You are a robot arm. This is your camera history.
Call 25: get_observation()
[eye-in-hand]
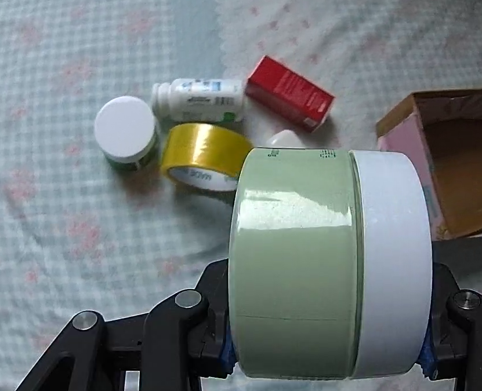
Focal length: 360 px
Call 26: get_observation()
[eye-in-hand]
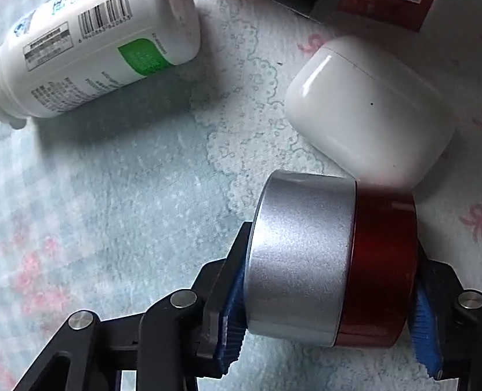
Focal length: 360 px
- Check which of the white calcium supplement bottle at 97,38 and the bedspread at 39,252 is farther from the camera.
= bedspread
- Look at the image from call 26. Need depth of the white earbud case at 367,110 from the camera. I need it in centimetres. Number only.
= 11.3
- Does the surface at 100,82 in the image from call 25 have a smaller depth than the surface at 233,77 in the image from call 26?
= no
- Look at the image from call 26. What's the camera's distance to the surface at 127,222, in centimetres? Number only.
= 15.2
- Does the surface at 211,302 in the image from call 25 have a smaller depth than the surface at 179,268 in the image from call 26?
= yes
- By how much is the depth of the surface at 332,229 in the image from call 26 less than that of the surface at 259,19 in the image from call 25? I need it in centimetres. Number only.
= 41.2
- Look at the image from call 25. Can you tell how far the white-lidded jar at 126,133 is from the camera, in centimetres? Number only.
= 38.3
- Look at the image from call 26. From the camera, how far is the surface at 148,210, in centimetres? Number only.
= 14.9
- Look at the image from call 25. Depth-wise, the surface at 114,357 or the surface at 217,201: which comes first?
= surface at 114,357
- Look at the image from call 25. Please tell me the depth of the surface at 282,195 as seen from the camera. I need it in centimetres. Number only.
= 8.7
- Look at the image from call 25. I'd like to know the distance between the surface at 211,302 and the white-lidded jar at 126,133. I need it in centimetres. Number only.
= 32.9
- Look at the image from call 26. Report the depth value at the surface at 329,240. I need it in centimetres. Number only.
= 9.1
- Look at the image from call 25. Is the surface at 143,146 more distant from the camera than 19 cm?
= yes
